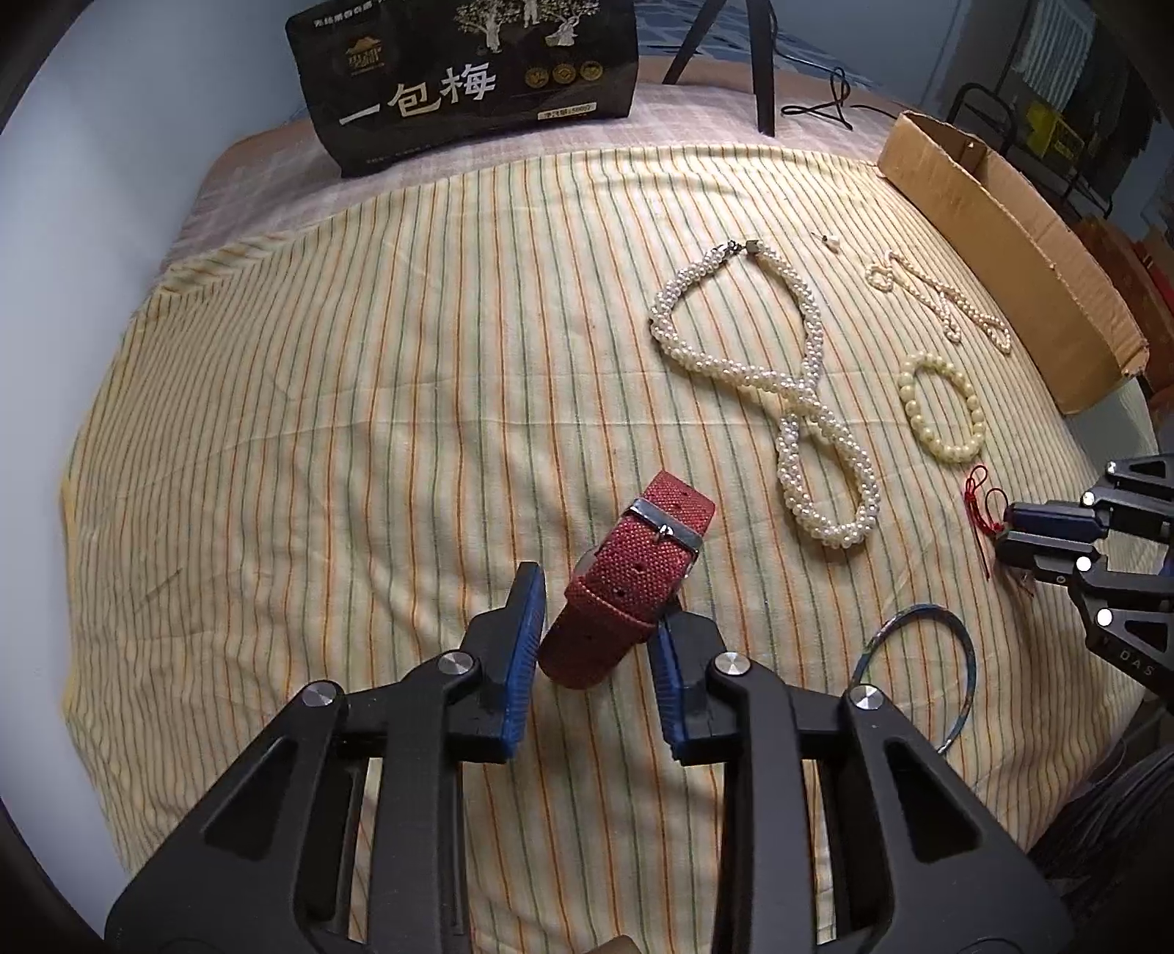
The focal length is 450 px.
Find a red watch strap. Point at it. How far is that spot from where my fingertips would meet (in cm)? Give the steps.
Where the fingertips would meet: pixel (587, 581), depth ≈ 13.1 cm
Red watch strap: pixel (617, 601), depth ≈ 9.4 cm
Forward = object depth - fingertip depth = 9.4 - 13.1 = -3.7 cm
Right of the fingertips ≈ 0.7 cm
Down from the fingertips ≈ -0.5 cm
Distance = √(forward² + right² + down²) = √((-3.7)² + 0.7² + (-0.5)²) = 3.8 cm
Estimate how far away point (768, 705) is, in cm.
6.4
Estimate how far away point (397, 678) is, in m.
0.130
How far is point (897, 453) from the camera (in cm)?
16.2
